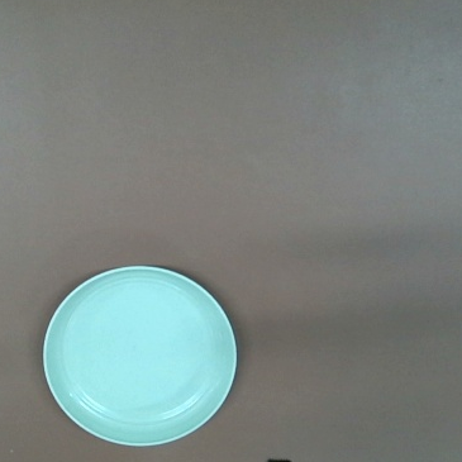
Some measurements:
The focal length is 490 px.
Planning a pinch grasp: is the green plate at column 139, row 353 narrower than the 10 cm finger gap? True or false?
False.
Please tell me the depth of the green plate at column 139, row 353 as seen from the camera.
Approximately 524 mm.
